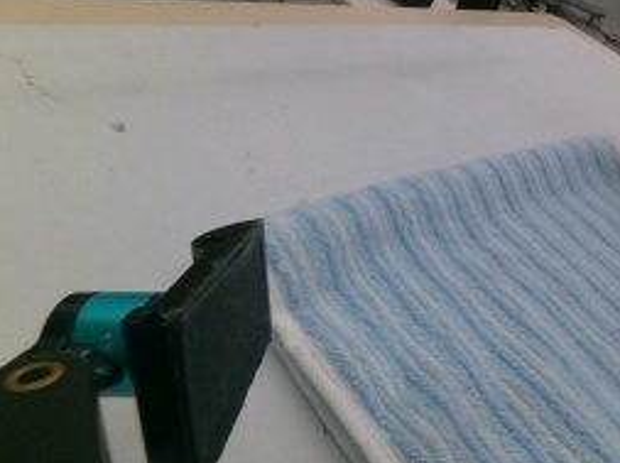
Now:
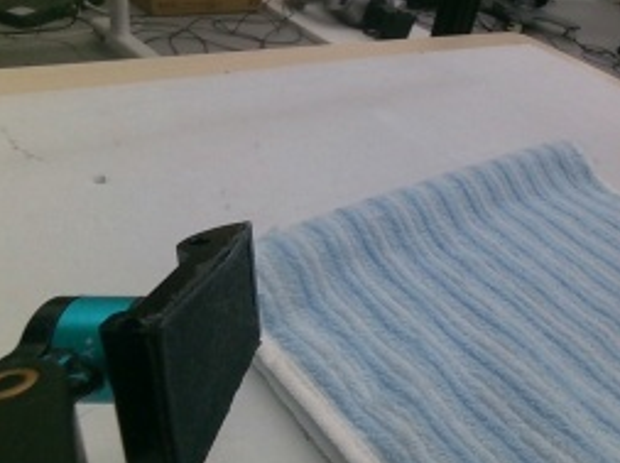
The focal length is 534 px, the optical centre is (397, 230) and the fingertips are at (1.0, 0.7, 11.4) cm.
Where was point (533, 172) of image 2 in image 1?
[569, 166]
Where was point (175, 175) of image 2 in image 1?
[197, 130]
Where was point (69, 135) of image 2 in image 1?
[87, 75]
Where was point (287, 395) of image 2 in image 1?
[308, 384]
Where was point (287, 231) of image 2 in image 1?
[317, 205]
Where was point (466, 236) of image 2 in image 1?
[499, 228]
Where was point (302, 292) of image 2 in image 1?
[329, 273]
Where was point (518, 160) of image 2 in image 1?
[555, 152]
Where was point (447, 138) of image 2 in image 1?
[480, 120]
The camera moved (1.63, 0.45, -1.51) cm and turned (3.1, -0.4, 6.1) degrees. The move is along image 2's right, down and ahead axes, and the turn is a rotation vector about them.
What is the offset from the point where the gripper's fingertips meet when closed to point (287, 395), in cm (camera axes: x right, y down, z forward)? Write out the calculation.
In image 1: (308, 384)
Lens distortion: small
With the camera's turn undone = (308, 384) rotated by (-3.1, 0.4, -6.1) degrees = (329, 424)
Disparity in x = 329 - 287 = 42 px
Pixels from centre = 329 - 397 = -68 px
Depth = (focal length * move right - pixels from centre * move ahead) / disparity = (534 * 1.63 - (-68) * (-1.51)) / 42 = (870.42 - 102.68) / 42 = 767.74 / 42 = 18.3 cm
Right of the camera = (x - centre x) * depth / focal length = (287 - 397) * 18.3 / 534 = -3.8 cm
Down from the camera = (y - centre y) * depth / focal length = (395 - 230) * 18.3 / 534 = 5.7 cm
Offset = (right, down, depth) - fingertips = (-3.8, 5.7, 18.3) - (1.0, 0.7, 11.4) = (-4.8, 5.0, 6.9) cm
Between the fingers? no
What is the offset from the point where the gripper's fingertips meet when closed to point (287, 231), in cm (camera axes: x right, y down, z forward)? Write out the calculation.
In image 1: (317, 205)
Lens distortion: small
With the camera's turn undone = (317, 205) rotated by (-3.1, 0.4, -6.1) degrees = (320, 242)
Disparity in x = 320 - 287 = 33 px
Pixels from centre = 320 - 397 = -77 px
Depth = (focal length * move right - pixels from centre * move ahead) / disparity = (534 * 1.63 - (-77) * (-1.51)) / 33 = (870.42 - 116.27) / 33 = 754.15 / 33 = 22.9 cm
Right of the camera = (x - centre x) * depth / focal length = (287 - 397) * 22.9 / 534 = -4.7 cm
Down from the camera = (y - centre y) * depth / focal length = (231 - 230) * 22.9 / 534 = 0.0 cm
Offset = (right, down, depth) - fingertips = (-4.7, 0.0, 22.9) - (1.0, 0.7, 11.4) = (-5.7, -0.7, 11.5) cm
Between the fingers? no
